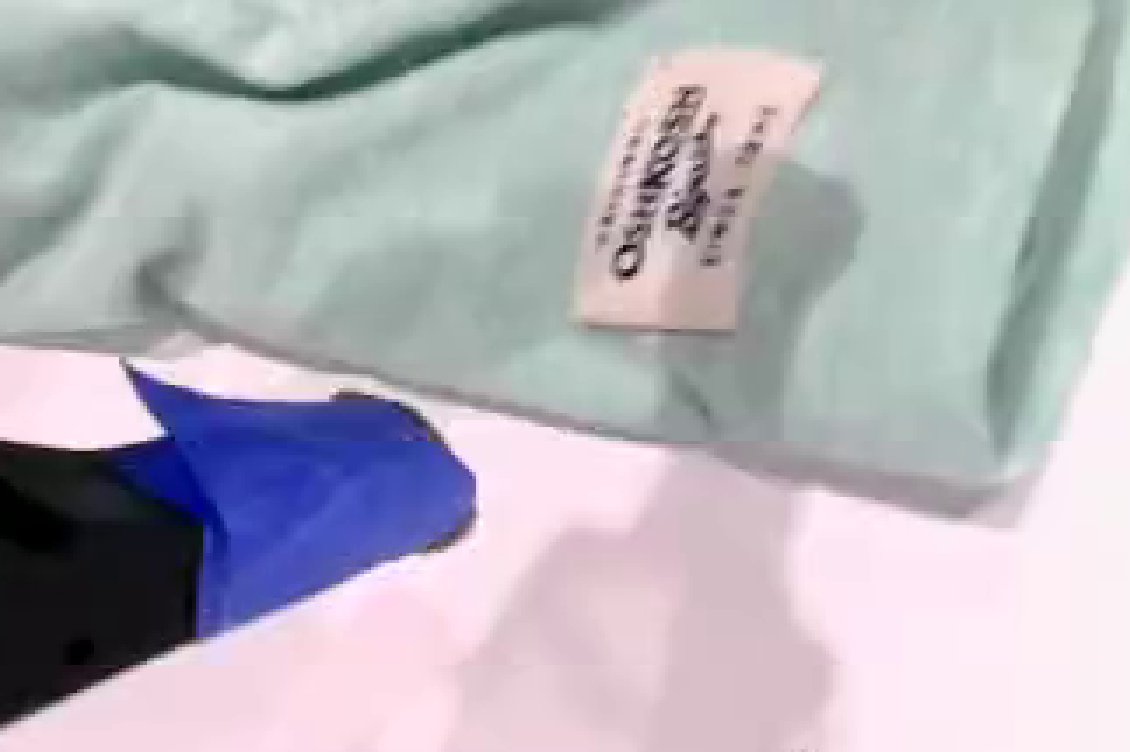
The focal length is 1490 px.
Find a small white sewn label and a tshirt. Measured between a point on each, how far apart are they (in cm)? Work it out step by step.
Small white sewn label: pixel (687, 190), depth ≈ 13.9 cm
Tshirt: pixel (862, 29), depth ≈ 13.3 cm
Gap across the image ≈ 2.0 cm
Depth gap = 13.9 - 13.3 = 0.6 cm
Total distance = sqrt(gap across the image^2 + depth gap^2) = sqrt(2.0^2 + 0.6^2) = 2.1 cm
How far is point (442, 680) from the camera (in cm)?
15.3
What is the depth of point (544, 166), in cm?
14.7
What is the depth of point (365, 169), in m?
0.16
